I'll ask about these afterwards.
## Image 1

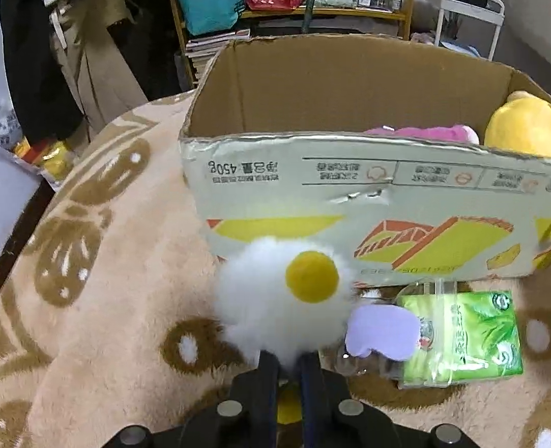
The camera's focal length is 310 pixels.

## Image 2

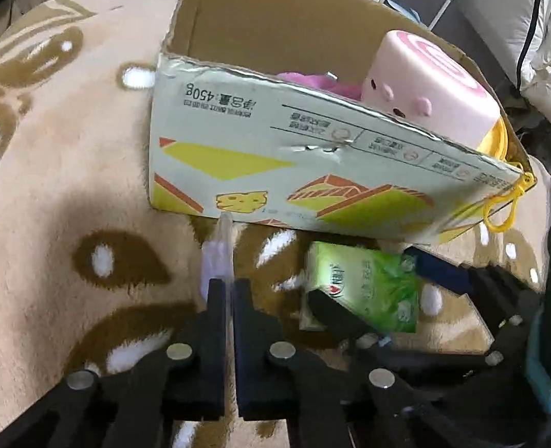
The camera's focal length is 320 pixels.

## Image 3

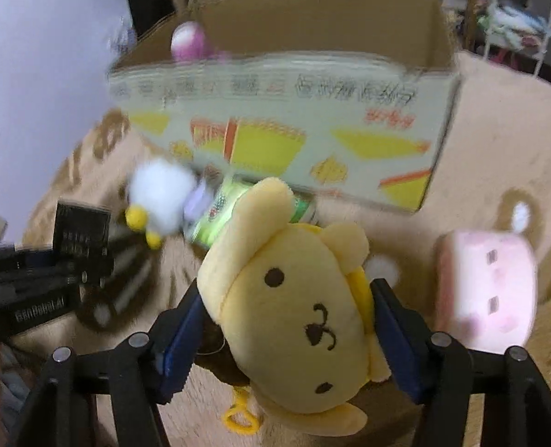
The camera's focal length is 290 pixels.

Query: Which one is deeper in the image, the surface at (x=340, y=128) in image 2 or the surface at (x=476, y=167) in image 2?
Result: The surface at (x=476, y=167) in image 2
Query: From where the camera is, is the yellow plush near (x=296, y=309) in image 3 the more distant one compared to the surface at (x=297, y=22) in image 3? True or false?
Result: False
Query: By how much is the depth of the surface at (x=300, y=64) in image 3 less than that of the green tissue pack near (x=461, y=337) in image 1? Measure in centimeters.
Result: 3.4cm
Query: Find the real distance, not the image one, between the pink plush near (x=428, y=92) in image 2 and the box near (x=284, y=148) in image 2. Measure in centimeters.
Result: 7.4cm
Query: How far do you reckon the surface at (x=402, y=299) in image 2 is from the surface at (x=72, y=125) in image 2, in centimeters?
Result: 25.6cm
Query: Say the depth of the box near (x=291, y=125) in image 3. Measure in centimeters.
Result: 14.4cm
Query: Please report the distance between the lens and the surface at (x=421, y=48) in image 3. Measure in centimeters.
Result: 18.5cm
